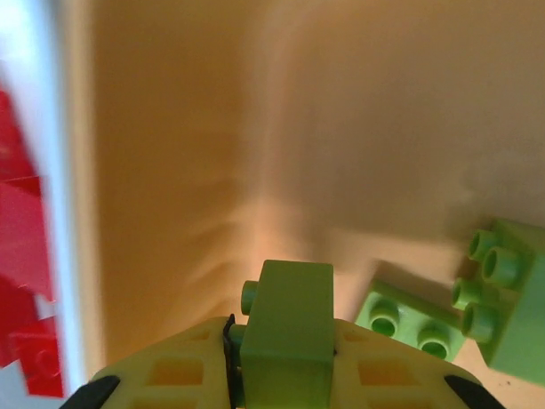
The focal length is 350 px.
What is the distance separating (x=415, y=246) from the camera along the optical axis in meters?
0.114

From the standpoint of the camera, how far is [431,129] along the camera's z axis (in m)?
0.106

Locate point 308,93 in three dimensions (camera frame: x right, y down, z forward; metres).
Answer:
(0.012, -0.036, 0.114)

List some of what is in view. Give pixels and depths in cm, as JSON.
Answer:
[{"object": "light green brick", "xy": [287, 334], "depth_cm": 7.5}]

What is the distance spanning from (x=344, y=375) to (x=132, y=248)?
0.056 meters

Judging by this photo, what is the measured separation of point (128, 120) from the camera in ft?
0.254

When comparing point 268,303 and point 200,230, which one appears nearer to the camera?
point 268,303

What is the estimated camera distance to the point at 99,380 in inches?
2.44

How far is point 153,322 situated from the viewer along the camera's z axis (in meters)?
0.096

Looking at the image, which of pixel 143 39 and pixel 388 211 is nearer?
pixel 143 39

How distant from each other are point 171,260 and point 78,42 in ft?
0.189

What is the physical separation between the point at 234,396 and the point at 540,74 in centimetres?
11.7

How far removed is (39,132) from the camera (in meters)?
0.155

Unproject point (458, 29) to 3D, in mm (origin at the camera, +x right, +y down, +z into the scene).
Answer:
(53, -50, 99)

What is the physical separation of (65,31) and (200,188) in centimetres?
5.1

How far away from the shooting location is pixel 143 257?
89 millimetres

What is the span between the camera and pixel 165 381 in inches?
2.76

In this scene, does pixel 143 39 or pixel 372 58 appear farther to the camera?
pixel 372 58
